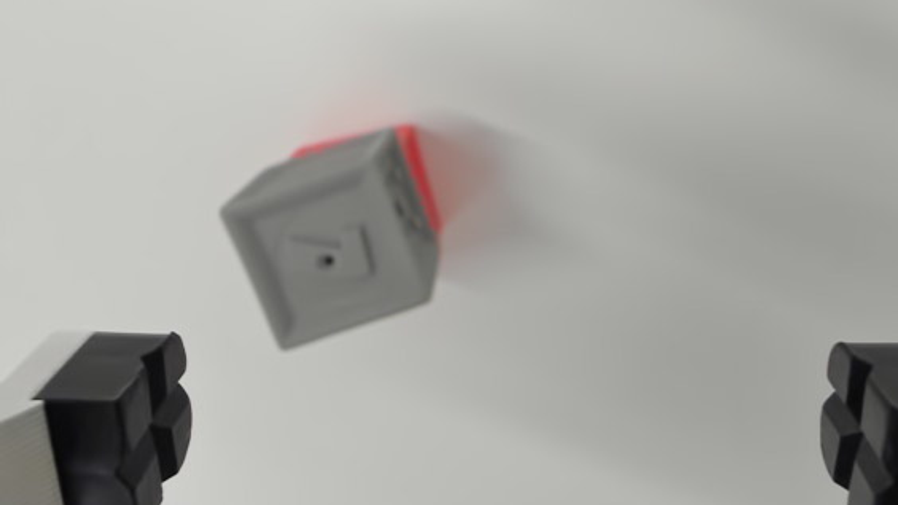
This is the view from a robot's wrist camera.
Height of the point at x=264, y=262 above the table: 105 mm
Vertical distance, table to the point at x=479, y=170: 0 mm
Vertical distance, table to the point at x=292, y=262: 105 mm
